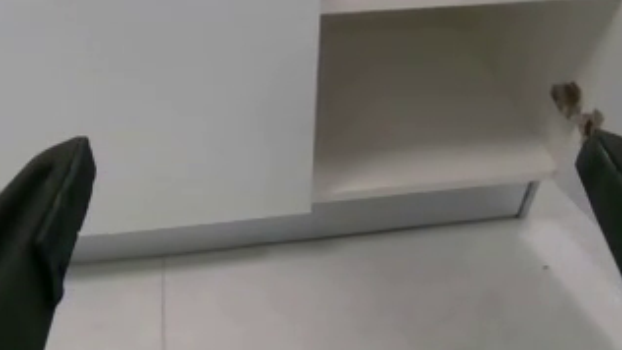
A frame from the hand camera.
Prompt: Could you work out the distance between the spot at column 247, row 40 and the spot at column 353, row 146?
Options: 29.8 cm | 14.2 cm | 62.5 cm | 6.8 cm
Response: 29.8 cm

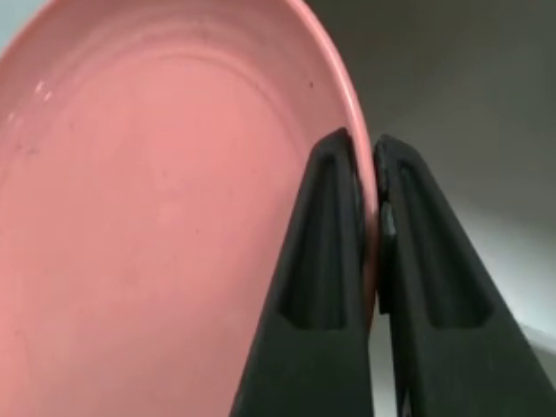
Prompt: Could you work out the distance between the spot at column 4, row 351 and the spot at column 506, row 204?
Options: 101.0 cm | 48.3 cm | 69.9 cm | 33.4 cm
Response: 33.4 cm

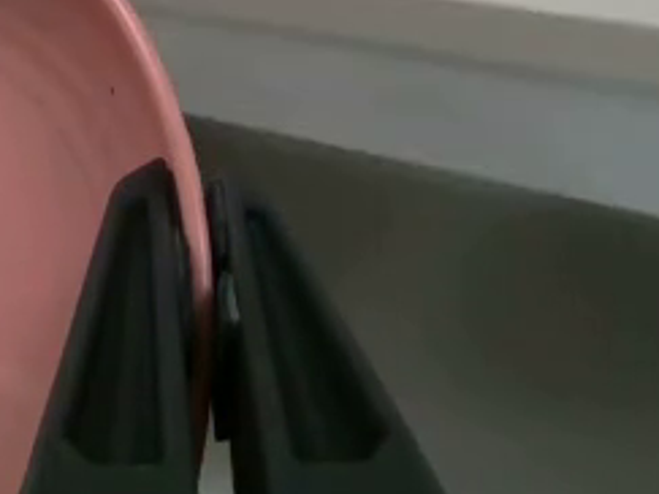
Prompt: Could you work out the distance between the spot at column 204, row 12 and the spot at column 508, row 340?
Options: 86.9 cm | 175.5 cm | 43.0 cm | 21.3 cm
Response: 43.0 cm

